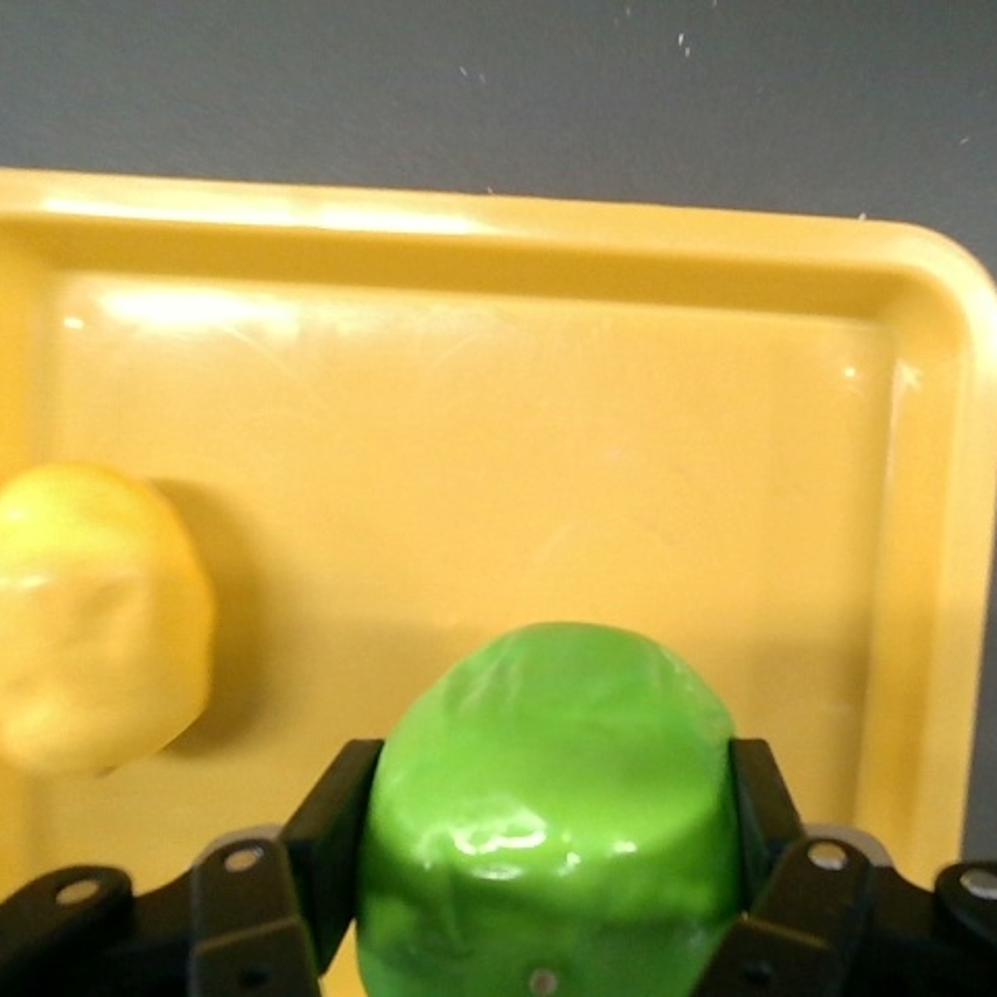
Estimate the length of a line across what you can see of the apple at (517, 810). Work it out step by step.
Actual size ≈ 6.0 cm
Edge pixels: (368, 810), (736, 810)
Size in the image = 736 - 368 = 368 px
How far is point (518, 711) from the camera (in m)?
0.13
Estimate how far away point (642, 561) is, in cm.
26.3
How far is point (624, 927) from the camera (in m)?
0.12
